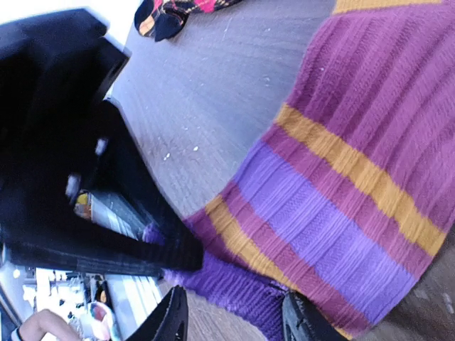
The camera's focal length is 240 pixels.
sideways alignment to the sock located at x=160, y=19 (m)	0.08 to the left
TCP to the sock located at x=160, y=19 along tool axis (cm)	19
